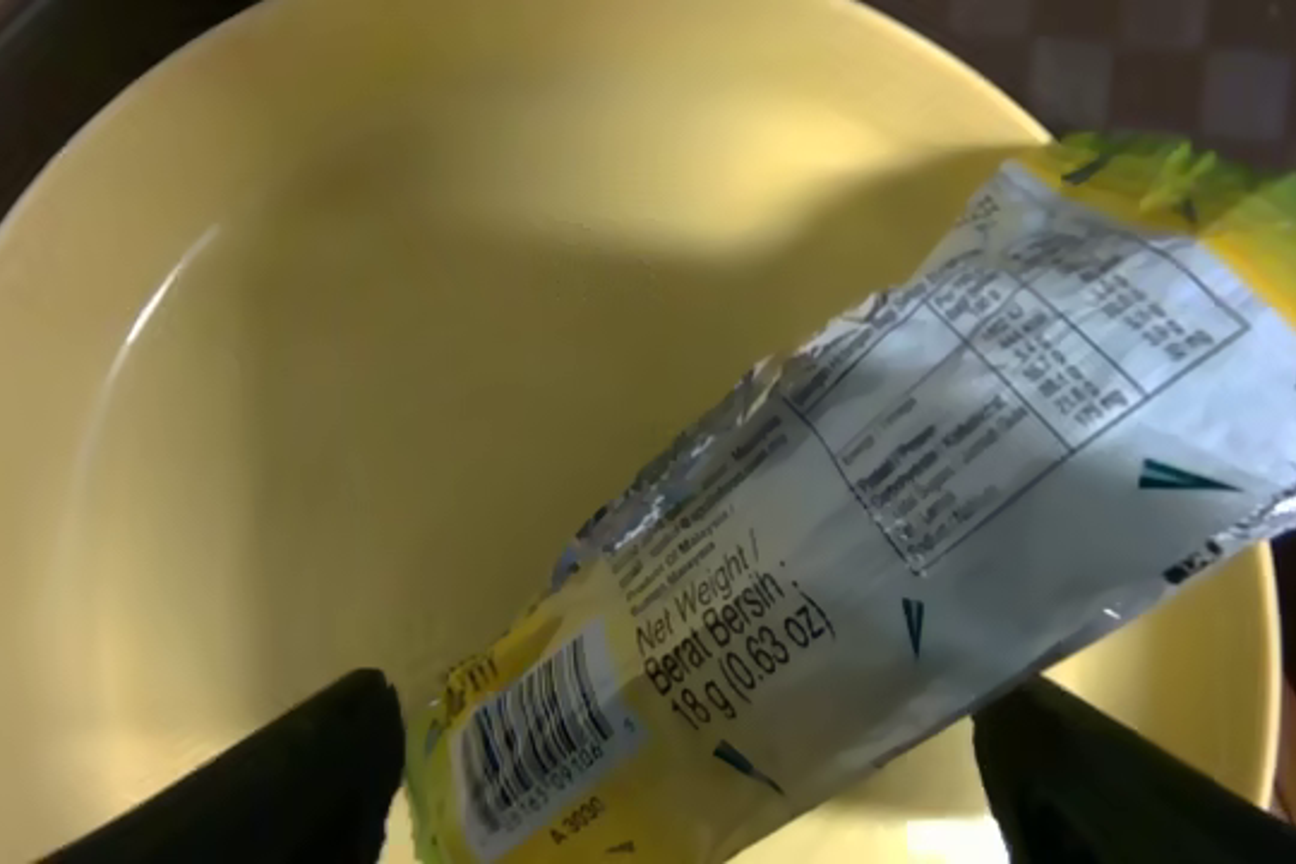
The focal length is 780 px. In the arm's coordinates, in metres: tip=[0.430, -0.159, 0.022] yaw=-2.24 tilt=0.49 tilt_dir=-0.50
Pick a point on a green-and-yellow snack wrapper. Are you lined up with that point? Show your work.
Green-and-yellow snack wrapper: at (918, 481)
Spot straight below the gripper: (676, 709)
Error right in the picture ≈ 0.026 m
Error up in the picture ≈ 0.028 m
Picture right, in the arm's axes = (cos(yaw), sin(yaw)) = (cos(-2.24), sin(-2.24)) = (-0.620, -0.784)
Picture up, in the arm's axes = (-sin(yaw), cos(yaw)) = (0.784, -0.620)
Move = error right × picture right + error up × picture up = 0.026 × (-0.620, -0.784) + 0.028 × (0.784, -0.620) = (0.006, -0.038) m
Target = tip + move = (0.430, -0.159) + (0.006, -0.038) = (0.436, -0.197) m
Distance to move = √(0.006² + (-0.038)²) = 0.038 m
Lined up (within 0.02 m)? 0.038 ≥ 0.02, so no
